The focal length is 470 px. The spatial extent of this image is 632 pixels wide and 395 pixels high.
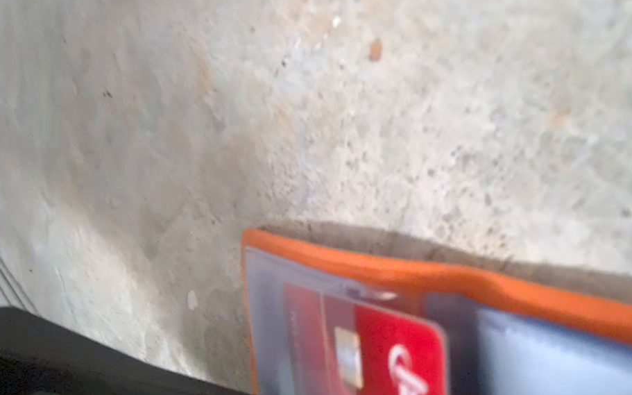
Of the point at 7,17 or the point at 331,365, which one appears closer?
the point at 331,365

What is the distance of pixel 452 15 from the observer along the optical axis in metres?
0.080

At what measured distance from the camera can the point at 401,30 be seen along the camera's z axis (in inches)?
3.50

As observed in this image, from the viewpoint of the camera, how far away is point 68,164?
0.270 m

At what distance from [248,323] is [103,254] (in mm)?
134

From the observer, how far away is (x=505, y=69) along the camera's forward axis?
0.239 ft

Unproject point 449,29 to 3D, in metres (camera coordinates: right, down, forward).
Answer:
(0.023, -0.025, 0.080)

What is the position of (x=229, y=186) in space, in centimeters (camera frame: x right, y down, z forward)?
(-2.4, -0.2, 14.5)

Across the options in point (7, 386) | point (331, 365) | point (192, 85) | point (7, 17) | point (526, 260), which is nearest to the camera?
point (526, 260)

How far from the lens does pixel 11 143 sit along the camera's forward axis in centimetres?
37.0

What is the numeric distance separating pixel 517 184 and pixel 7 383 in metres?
0.125

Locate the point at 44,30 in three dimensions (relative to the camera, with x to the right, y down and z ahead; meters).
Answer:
(-0.121, -0.068, 0.258)

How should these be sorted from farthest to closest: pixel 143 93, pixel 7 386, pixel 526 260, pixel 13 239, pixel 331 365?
pixel 13 239 → pixel 143 93 → pixel 7 386 → pixel 331 365 → pixel 526 260

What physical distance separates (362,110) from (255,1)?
4.2 centimetres

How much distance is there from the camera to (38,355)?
0.123 m

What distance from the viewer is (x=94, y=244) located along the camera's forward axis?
0.857ft

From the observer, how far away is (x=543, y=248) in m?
0.069

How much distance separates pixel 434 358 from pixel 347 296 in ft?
0.083

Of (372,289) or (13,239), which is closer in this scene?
(372,289)

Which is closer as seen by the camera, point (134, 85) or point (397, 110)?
point (397, 110)

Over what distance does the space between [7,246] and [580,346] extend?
1.697ft

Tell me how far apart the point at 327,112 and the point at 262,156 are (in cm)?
2.9

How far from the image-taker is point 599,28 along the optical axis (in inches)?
2.42
